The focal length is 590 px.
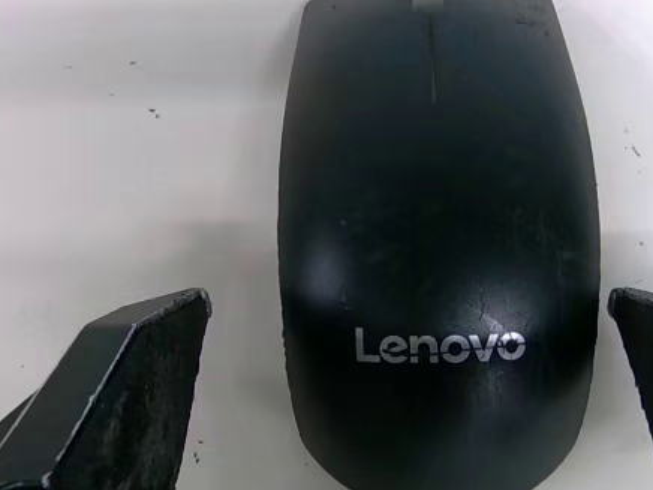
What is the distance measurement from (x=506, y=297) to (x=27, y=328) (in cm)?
9.2

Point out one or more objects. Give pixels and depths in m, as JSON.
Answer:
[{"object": "mouse cover", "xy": [438, 209], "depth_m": 0.093}]

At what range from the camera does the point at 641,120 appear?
0.399 feet

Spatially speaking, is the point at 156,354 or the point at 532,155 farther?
the point at 532,155

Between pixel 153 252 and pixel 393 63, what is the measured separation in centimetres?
6.0

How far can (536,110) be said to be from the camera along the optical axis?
10.3 cm

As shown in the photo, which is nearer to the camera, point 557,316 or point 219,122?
point 557,316

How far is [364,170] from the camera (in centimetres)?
9.7

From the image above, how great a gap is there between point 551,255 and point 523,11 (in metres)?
0.052

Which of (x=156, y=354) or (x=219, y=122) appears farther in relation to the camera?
(x=219, y=122)

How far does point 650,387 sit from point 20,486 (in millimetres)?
86

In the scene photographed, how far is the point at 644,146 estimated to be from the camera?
0.392 feet

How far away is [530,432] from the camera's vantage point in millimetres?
89

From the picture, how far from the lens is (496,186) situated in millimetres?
94

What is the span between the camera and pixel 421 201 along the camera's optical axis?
0.094 m

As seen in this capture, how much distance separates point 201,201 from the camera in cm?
12.4

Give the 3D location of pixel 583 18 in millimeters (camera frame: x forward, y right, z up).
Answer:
(131, 58, 51)

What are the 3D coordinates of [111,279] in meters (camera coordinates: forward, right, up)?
(0.119, -0.043, -0.007)
